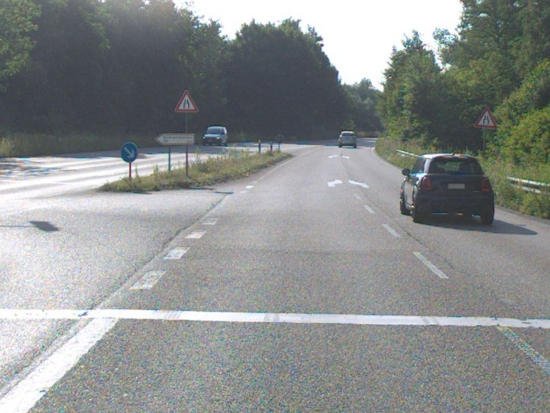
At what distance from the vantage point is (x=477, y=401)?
643 centimetres

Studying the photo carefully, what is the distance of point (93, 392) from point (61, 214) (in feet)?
50.9

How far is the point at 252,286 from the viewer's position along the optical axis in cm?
1149

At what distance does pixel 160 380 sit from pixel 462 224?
15.3m

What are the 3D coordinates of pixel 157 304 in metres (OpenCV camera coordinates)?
(-1.13, 0.89, 10.06)

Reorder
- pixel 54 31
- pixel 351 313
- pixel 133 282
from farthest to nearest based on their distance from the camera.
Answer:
pixel 54 31 > pixel 133 282 > pixel 351 313

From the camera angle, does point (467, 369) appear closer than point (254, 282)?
Yes

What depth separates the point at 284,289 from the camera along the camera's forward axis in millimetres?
11110

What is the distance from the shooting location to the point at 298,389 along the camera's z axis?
6689 millimetres

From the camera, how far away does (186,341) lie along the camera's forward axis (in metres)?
8.26

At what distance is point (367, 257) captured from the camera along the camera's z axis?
14.7 m

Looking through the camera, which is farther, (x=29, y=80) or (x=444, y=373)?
(x=29, y=80)

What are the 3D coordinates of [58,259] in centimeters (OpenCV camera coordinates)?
(-286, 66, 1384)

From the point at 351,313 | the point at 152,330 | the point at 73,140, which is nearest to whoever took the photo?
the point at 152,330

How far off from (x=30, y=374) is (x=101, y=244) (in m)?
8.91

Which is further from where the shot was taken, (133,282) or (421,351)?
(133,282)

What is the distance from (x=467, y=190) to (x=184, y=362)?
14.3 m

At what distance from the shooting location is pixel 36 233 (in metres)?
17.5

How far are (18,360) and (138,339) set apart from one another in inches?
42.9

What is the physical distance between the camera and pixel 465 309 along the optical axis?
995 cm

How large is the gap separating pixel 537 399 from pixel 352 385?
1.17 m

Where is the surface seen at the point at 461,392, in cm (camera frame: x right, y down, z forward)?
(120, 114, 665)

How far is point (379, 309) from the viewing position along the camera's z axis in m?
10.0
